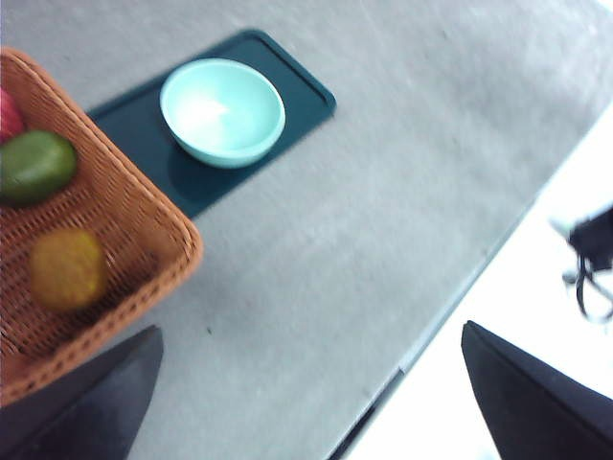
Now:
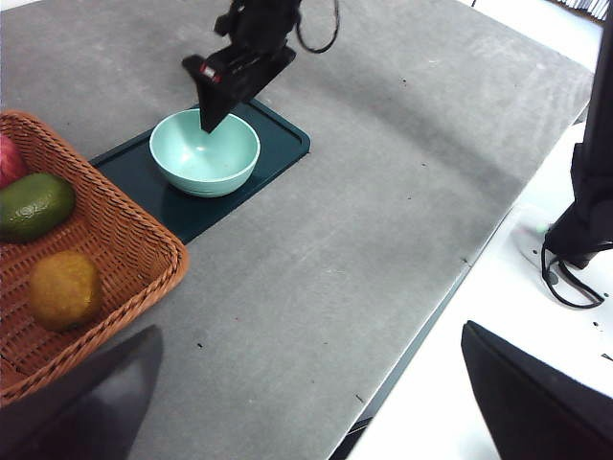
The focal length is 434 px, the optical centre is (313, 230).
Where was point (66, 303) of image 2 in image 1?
[70, 289]
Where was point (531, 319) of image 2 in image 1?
[543, 323]
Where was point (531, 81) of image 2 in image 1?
[579, 47]
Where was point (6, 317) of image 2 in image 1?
[5, 291]
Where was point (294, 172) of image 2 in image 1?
[315, 139]
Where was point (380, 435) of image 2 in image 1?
[383, 433]
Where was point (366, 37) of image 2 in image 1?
out of view
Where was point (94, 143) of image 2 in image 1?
[97, 86]
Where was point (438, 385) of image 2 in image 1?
[444, 386]
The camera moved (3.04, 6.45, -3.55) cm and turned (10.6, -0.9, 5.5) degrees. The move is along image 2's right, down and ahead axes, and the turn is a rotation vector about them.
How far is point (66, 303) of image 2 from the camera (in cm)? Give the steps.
Same point in image 1: (70, 289)
Lens distortion: small
With the camera's turn undone = (70, 289) rotated by (-10.6, 0.9, -5.5) degrees = (78, 397)
Shift in y = 397 - 303 = 94 px
Pixels from centre = 397 - 230 = 167 px
Depth = (focal length × move down - pixels from centre × move ahead) / shift = (434 × 6.45 - 167 × (-3.55)) / 94 = (2799.3 - (-592.85)) / 94 = 3392.15 / 94 = 36.1 cm
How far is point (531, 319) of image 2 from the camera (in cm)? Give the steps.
Same point in image 1: (543, 323)
Lens distortion: small
With the camera's turn undone = (543, 323) rotated by (-10.6, 0.9, -5.5) degrees = (577, 388)
Shift in y = 388 - 319 = 69 px
Pixels from centre = 388 - 230 = 158 px
Depth = (focal length × move down - pixels from centre × move ahead) / shift = (434 × 6.45 - 158 × (-3.55)) / 69 = (2799.3 - (-560.9)) / 69 = 3360.2 / 69 = 48.7 cm
